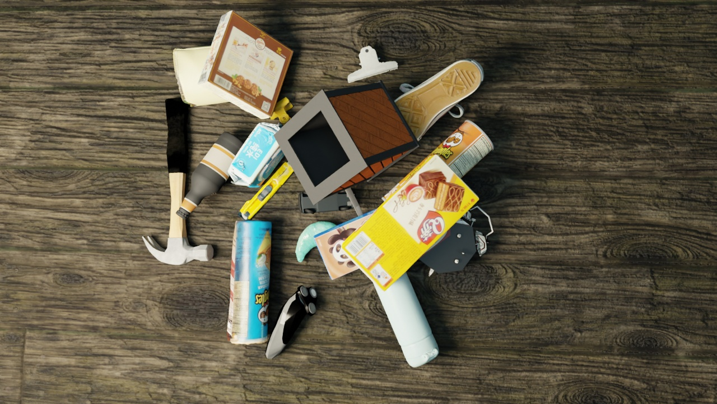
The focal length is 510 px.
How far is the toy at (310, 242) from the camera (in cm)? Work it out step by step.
Edge pixels: (333, 223), (297, 261)
Actual span parallel to the image plane ≈ 10.2 cm
Span in the image = √((333 - 297)² + (261 - 223)²) = 52 px
Depth = focal length × actual span / span in the image = 510 × 10.2 / 52 = 100.0 cm
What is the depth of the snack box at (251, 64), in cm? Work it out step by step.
Edge pixels: (259, 28), (231, 103)
Actual span parallel to the image plane ≈ 14.8 cm
Span in the image = √((259 - 231)² + (103 - 28)²) = 80 px
Depth = focal length × actual span / span in the image = 510 × 14.8 / 80 = 94.3 cm
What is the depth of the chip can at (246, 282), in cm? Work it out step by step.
Edge pixels: (251, 220), (246, 344)
Actual span parallel to the image plane ≈ 23.6 cm
Span in the image = √((251 - 246)² + (344 - 220)²) = 124 px
Depth = focal length × actual span / span in the image = 510 × 23.6 / 124 = 97.1 cm
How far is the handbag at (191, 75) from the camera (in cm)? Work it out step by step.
Edge pixels: (189, 48), (206, 105)
Actual span parallel to the image plane ≈ 11.6 cm
Span in the image = √((206 - 189)² + (105 - 48)²) = 59 px
Depth = focal length × actual span / span in the image = 510 × 11.6 / 59 = 100.3 cm
